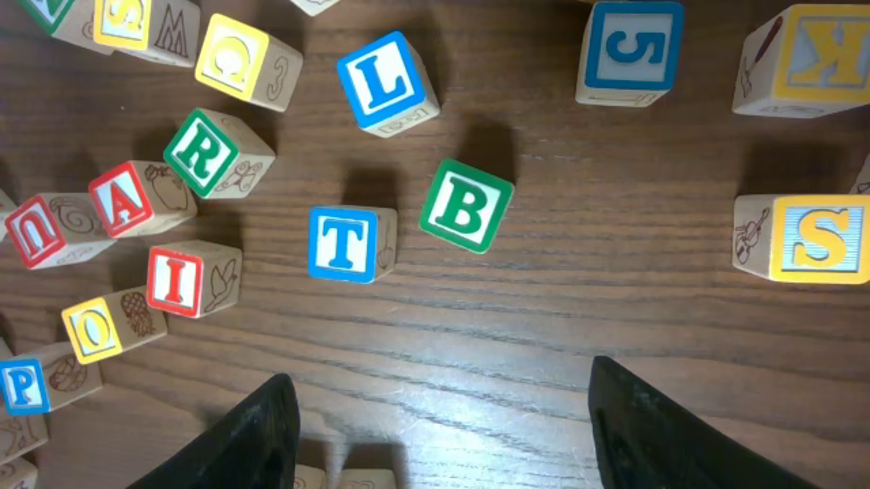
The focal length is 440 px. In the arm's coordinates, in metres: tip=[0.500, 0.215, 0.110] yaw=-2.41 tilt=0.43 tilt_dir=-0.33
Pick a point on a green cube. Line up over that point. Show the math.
Green cube: at (469, 194)
Going straight down, the gripper lands at: (485, 305)
Error right in the image ≈ -0.003 m
Error up in the image ≈ 0.049 m
Image right, in the arm's axes = (cos(yaw), sin(yaw)) = (cos(-2.41), sin(-2.41)) = (-0.744, -0.668)
Image up, in the arm's axes = (-sin(yaw), cos(yaw)) = (0.668, -0.744)
Move = error right × image right + error up × image up = -0.003 × (-0.744, -0.668) + 0.049 × (0.668, -0.744) = (0.035, -0.034) m
Goal = tip + move = (0.500, 0.215) + (0.035, -0.034) = (0.535, 0.181) m
Length of the move = √(0.035² + (-0.034)²) = 0.049 m
Lined up to begin with (within 0.02 m)? 0.049 ≥ 0.02, so no
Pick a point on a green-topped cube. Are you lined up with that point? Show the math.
Green-topped cube: at (219, 155)
Going straight down, the gripper lands at: (485, 305)
Error right in the image ≈ -0.113 m
Error up in the image ≈ 0.067 m
Image right, in the arm's axes = (cos(yaw), sin(yaw)) = (cos(-2.41), sin(-2.41)) = (-0.744, -0.668)
Image up, in the arm's axes = (-sin(yaw), cos(yaw)) = (0.668, -0.744)
Move = error right × image right + error up × image up = -0.113 × (-0.744, -0.668) + 0.067 × (0.668, -0.744) = (0.129, 0.026) m
Goal = tip + move = (0.500, 0.215) + (0.129, 0.026) = (0.629, 0.241) m
Length of the move = √(0.129² + 0.026²) = 0.132 m
Lined up (within 0.02 m)? 0.132 ≥ 0.02, so no
